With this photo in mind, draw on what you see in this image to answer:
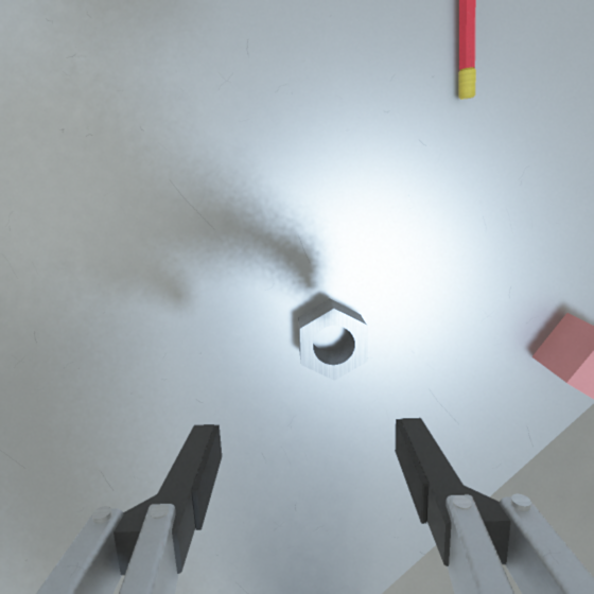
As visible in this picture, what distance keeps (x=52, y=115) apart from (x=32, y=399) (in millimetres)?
169

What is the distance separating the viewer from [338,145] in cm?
23.6

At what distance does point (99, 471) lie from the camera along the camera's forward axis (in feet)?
0.94

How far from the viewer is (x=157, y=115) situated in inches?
8.96

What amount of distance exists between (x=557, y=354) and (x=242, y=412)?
19.7 cm

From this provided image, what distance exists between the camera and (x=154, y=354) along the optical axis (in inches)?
10.48

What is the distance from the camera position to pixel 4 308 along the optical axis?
0.25 meters

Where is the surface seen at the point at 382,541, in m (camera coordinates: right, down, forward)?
(0.062, 0.178, 0.317)

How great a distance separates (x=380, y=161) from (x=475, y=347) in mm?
131

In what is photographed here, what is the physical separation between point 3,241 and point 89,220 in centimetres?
5.0

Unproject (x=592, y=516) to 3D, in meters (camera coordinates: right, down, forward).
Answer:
(0.334, 0.248, 0.492)

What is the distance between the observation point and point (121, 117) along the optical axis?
0.745ft

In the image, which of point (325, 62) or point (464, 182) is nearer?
point (325, 62)

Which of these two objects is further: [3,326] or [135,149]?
[3,326]

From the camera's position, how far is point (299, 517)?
30.7cm

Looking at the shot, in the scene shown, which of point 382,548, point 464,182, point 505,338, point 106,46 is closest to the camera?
point 106,46

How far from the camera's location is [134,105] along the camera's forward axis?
0.741 ft
